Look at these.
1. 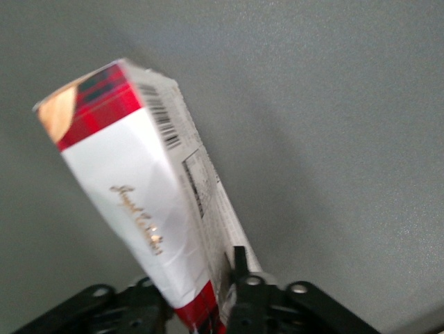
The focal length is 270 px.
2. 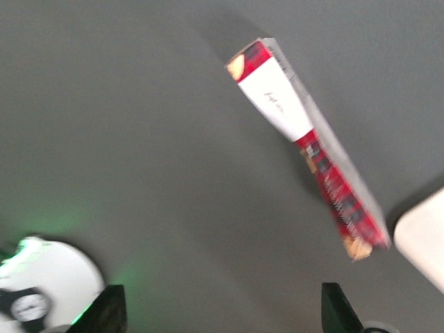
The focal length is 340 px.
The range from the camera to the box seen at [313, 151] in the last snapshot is 31.5cm.
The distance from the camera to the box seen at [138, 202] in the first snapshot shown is 9.1cm.
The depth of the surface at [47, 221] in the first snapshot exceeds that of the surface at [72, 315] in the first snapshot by 10.2cm.
